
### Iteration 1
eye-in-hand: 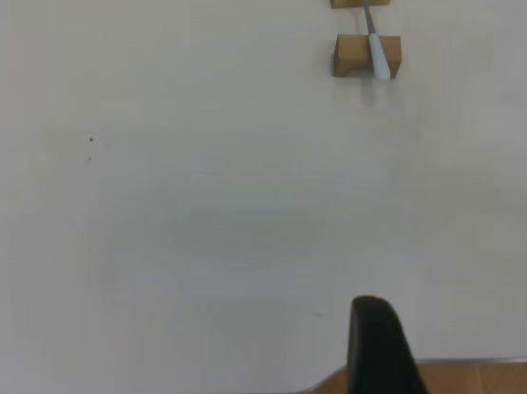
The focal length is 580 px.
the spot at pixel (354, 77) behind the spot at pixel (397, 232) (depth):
76 millimetres
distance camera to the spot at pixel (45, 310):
469 millimetres
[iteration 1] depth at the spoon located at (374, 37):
555 millimetres
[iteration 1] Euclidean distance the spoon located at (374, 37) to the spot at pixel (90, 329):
365 millimetres

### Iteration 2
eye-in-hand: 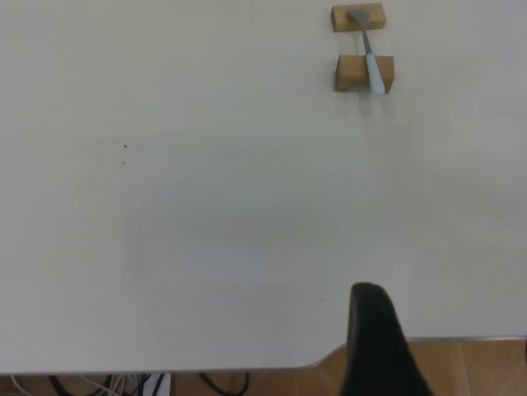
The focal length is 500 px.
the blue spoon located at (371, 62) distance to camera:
548 millimetres
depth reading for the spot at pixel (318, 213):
511 millimetres
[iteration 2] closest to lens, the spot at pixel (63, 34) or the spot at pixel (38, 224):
the spot at pixel (38, 224)

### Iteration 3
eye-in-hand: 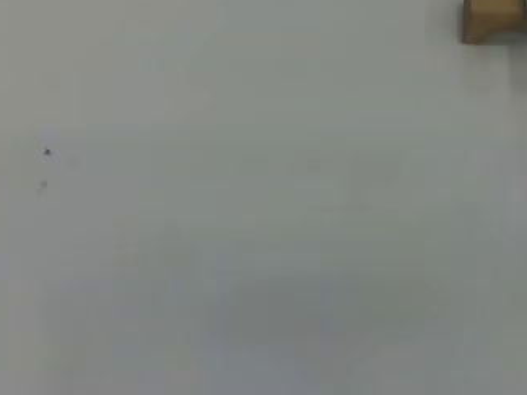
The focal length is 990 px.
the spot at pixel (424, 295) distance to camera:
501 millimetres
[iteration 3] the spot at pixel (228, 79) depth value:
576 millimetres
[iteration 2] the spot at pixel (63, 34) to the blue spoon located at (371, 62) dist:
368 millimetres
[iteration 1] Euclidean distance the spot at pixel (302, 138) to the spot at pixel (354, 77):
90 millimetres
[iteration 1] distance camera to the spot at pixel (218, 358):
454 millimetres
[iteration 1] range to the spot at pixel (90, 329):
463 millimetres
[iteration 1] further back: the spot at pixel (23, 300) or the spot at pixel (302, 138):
the spot at pixel (302, 138)
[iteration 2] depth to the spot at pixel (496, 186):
524 millimetres
